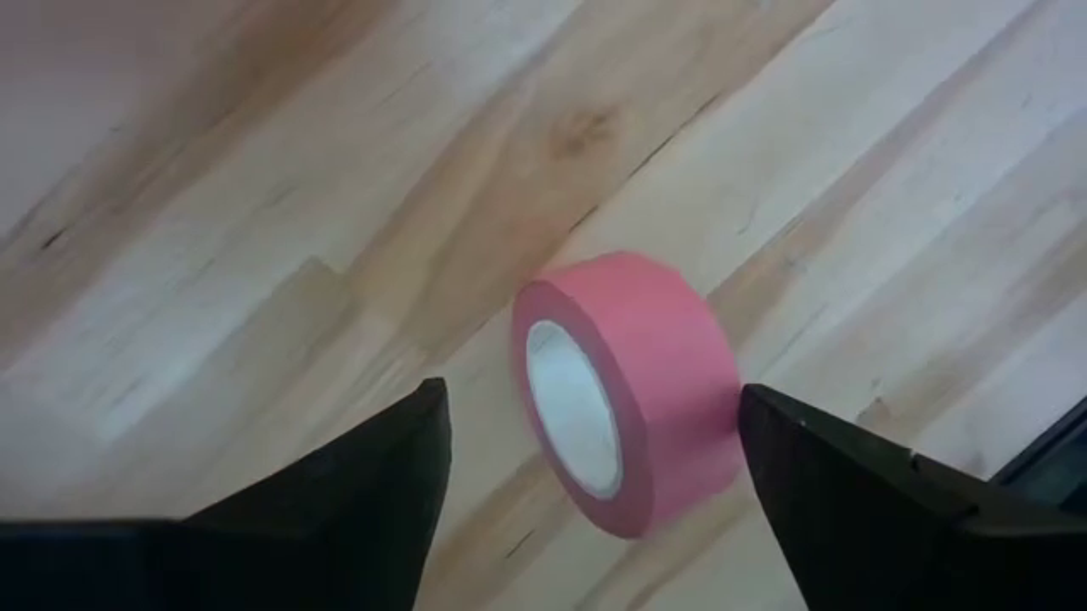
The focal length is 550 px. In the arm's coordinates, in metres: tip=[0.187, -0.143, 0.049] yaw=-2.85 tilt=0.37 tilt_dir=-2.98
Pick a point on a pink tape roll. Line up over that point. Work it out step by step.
Pink tape roll: at (624, 362)
Going straight down, the gripper lands at: (599, 406)
Offset right in the image ≈ 0.003 m
Offset up in the image ≈ 0.013 m
Image right, in the arm's axes = (cos(yaw), sin(yaw)) = (cos(-2.85), sin(-2.85)) = (-0.958, -0.287)
Image up, in the arm's axes = (-sin(yaw), cos(yaw)) = (0.287, -0.958)
Move = offset right × image right + offset up × image up = 0.003 × (-0.958, -0.287) + 0.013 × (0.287, -0.958) = (0.001, -0.013) m
Goal = tip + move = (0.187, -0.143) + (0.001, -0.013) = (0.188, -0.156) m
Distance to move = √(0.001² + (-0.013)²) = 0.013 m
Lined up before moving (within 0.02 m)? 0.013 < 0.02, so yes
